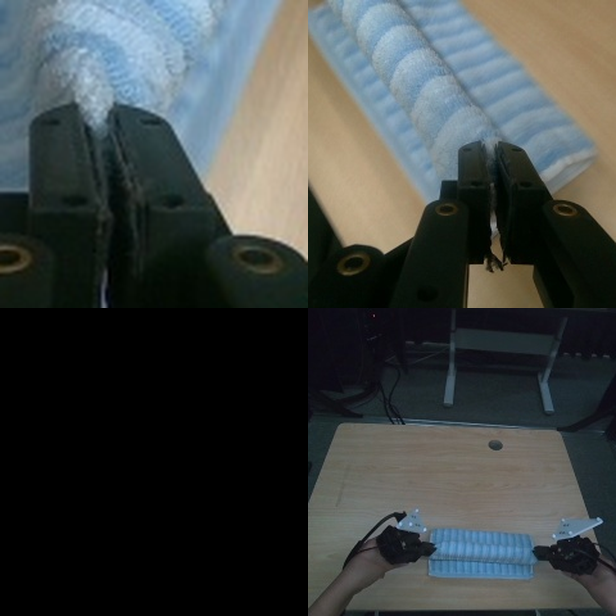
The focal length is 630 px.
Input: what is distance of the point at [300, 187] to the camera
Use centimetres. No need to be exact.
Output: 23
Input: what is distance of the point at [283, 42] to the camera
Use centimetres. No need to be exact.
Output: 25
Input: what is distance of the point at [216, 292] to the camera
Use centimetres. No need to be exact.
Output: 7
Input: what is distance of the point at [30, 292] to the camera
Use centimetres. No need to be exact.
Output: 7
